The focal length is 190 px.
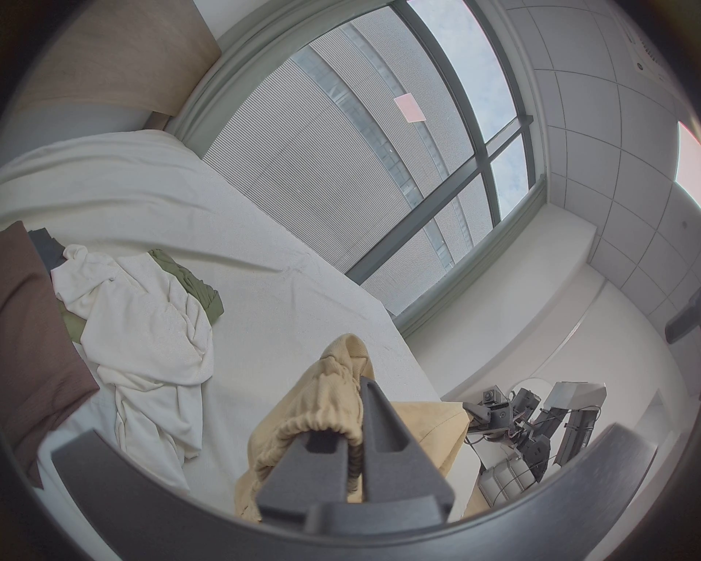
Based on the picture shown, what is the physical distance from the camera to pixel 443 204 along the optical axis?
1.366 meters

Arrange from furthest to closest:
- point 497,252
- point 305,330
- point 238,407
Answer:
point 497,252, point 305,330, point 238,407

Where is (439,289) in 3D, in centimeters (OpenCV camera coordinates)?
(90.1, 9.1, 179.0)

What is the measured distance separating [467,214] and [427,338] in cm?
138.9

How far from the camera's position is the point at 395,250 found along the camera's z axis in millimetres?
1487

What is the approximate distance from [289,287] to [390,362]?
56.9 cm

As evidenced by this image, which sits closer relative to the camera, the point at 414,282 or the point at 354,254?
the point at 354,254

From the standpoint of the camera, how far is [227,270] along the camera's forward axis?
0.409 m

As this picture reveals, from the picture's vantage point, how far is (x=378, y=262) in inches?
59.10

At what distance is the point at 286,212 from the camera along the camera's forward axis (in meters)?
1.145

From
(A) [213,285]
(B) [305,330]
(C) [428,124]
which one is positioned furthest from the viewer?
(C) [428,124]

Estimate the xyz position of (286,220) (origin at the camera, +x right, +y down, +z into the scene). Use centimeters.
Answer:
(-41.7, -39.5, 117.1)

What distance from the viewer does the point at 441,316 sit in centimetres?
202.9

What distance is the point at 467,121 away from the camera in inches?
43.45

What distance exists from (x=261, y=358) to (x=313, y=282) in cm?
49.0

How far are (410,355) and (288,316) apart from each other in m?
1.005

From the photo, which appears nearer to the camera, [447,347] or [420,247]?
[420,247]

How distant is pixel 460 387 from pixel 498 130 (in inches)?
104.95

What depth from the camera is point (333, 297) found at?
33.99 inches

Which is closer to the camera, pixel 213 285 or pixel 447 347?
pixel 213 285

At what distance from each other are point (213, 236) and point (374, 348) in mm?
719

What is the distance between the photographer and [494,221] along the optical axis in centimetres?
180.5

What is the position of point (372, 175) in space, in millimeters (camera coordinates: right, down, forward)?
(160, -731, 1212)
